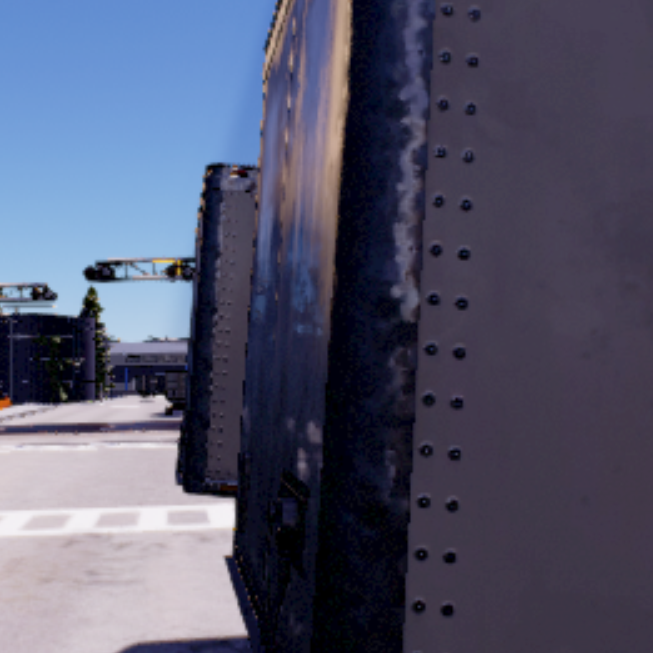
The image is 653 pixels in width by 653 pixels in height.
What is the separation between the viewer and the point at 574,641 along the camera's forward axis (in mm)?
1982

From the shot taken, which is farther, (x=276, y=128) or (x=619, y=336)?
(x=276, y=128)

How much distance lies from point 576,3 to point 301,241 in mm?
1073

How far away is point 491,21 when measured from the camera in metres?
2.05

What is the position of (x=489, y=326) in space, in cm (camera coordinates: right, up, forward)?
(38, 0, 200)

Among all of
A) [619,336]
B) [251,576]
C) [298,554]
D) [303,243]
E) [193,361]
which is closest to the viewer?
[619,336]

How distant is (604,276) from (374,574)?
912 mm

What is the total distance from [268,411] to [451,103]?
63.1 inches

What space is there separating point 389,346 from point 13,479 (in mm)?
22983

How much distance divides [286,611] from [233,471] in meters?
4.39

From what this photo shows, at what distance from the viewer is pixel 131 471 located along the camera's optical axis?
2417 cm

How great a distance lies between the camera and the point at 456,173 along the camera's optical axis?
6.59 feet

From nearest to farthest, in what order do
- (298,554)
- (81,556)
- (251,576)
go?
(298,554), (251,576), (81,556)

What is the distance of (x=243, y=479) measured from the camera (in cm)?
377

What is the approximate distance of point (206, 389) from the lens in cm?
677

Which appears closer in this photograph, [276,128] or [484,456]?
[484,456]

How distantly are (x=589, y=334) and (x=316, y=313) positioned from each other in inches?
28.4

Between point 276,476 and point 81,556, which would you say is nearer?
point 276,476

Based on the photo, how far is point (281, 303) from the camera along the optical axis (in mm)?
3100

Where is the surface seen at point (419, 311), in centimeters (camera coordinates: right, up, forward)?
(21, 4, 196)

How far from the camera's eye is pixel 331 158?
2.27 metres

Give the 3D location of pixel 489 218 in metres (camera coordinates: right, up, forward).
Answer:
(0.38, 0.26, 2.02)

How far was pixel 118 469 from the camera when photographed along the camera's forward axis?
2491 centimetres
